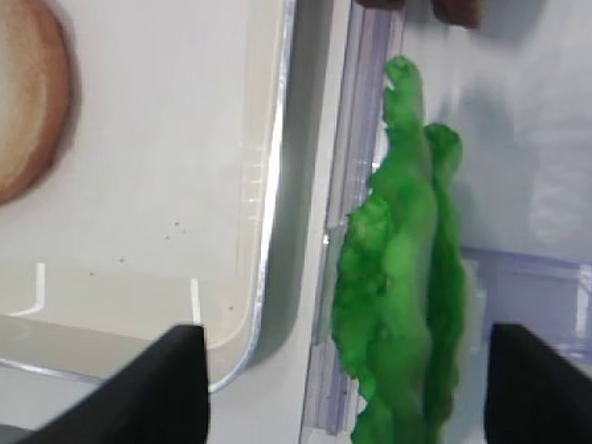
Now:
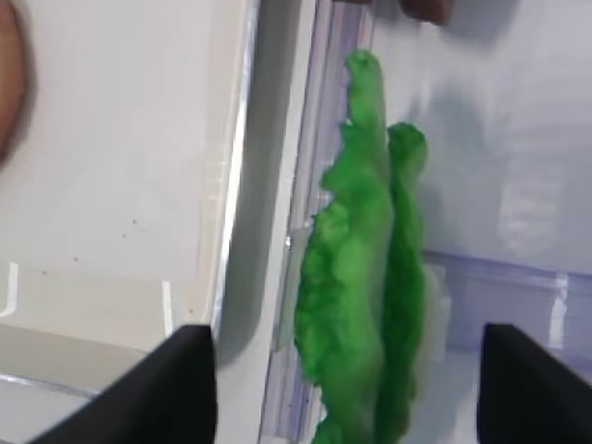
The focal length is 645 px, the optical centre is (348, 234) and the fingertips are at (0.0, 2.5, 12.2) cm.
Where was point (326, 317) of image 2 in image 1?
[372, 310]
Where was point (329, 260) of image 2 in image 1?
[367, 257]
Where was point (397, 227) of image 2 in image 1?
[439, 223]
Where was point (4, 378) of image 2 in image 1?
[34, 370]
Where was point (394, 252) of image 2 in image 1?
[436, 247]
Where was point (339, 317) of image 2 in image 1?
[389, 308]
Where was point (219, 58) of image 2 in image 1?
[255, 64]
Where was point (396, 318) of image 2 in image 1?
[437, 311]
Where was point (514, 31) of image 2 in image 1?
[542, 30]
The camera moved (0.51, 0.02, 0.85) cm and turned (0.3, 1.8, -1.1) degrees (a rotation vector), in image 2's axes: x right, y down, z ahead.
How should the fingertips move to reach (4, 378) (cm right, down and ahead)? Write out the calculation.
Same point in image 1: (34, 370)
Lens distortion: small
With the camera's turn undone = (34, 370) rotated by (-0.3, -1.8, 1.1) degrees = (6, 369)
Shift in y = 369 - 378 = -9 px, too small to triangulate
Depth ≈ 23.0 cm
Right of the camera ≈ -12.1 cm
Down from the camera ≈ 5.1 cm
From the fingertips = (right, down, depth) - fingertips = (-12.1, 5.1, 23.0) - (0.0, 2.5, 12.2) = (-12.1, 2.6, 10.8) cm
Would closing now pinch that exact spot? no
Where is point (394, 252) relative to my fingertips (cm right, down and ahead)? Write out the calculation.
Same point in image 1: (436, 247)
Lens distortion: small
With the camera's turn undone = (436, 247) rotated by (-0.3, -1.8, 1.1) degrees = (415, 252)
Shift in x = 415 - 394 = 21 px
Pixels from centre = 415 - 348 = 67 px
Depth = (focal length * move right - pixels from centre * move ahead) / shift = (645 * 0.51 - 67 * 0.85) / 21 = (328.95 - 56.95) / 21 = 272 / 21 = 13.0 cm
Right of the camera = (x - centre x) * depth / focal length = (394 - 348) * 13.0 / 645 = 0.9 cm
Down from the camera = (y - centre y) * depth / focal length = (252 - 234) * 13.0 / 645 = 0.4 cm
From the fingertips = (right, down, depth) - fingertips = (0.9, 0.4, 13.0) - (0.0, 2.5, 12.2) = (0.9, -2.1, 0.8) cm
Would closing now pinch that exact spot? maybe
